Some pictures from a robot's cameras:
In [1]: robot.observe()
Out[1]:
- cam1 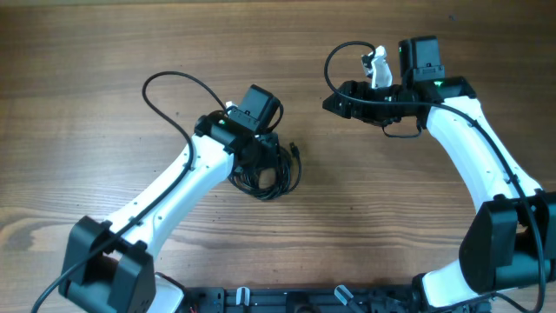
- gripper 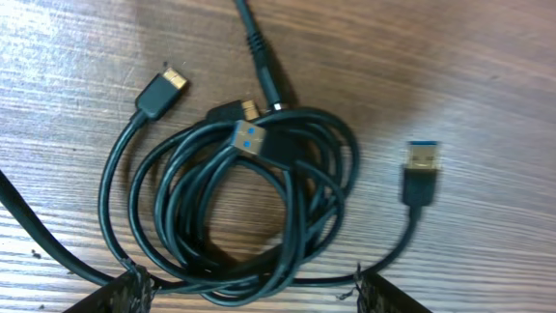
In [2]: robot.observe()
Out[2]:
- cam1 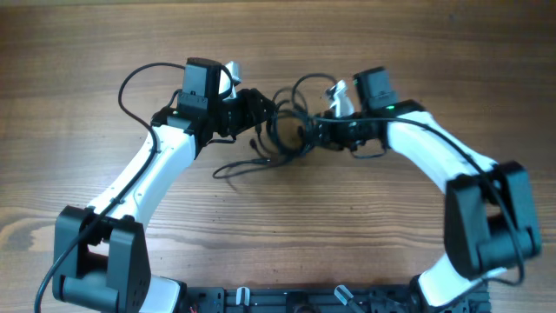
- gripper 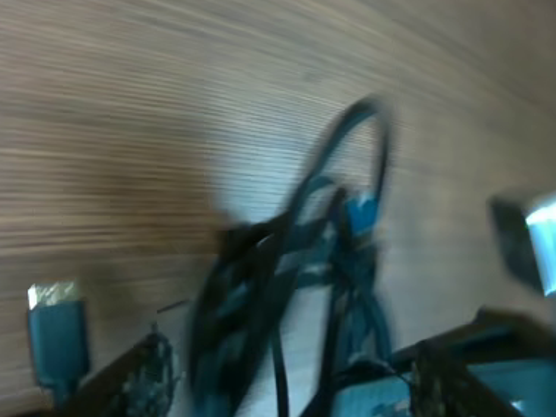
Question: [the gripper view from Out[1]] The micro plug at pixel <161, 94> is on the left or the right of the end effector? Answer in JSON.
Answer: {"answer": "left"}

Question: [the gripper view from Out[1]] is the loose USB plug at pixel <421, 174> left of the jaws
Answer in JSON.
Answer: {"answer": false}

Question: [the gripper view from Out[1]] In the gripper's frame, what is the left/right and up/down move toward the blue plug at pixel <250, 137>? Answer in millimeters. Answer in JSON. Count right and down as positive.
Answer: {"right_mm": -3, "down_mm": -26}

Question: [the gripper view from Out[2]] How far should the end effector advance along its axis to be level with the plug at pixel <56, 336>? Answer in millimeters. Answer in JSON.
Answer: {"answer_mm": 74}

